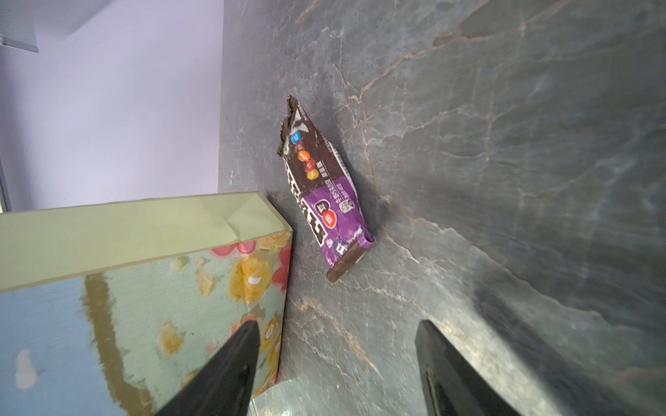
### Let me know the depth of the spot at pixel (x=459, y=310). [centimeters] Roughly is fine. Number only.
11

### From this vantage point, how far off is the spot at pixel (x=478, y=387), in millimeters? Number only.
62

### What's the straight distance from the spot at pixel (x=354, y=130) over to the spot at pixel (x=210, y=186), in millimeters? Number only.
602

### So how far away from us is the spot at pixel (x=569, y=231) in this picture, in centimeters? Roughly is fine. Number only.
8

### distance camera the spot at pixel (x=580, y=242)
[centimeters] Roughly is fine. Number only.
7

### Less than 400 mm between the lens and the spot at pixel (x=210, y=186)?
no

